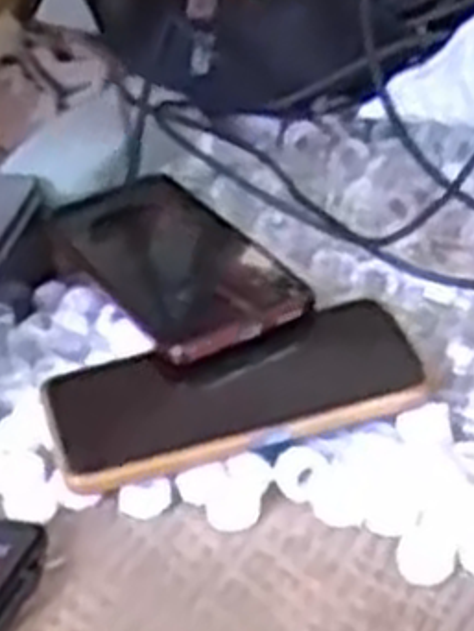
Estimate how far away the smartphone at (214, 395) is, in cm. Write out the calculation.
Edge pixels: (54, 440), (413, 345)
Real span parallel to the image plane ≈ 16.4 cm
Apparent span = √((413 - 54)² + (440 - 345)²) = 371 px
Focal length ≈ 1430 px
Distance from the camera = focal length × real span / apparent span = 1430 × 16.4 / 371 = 63.2 cm
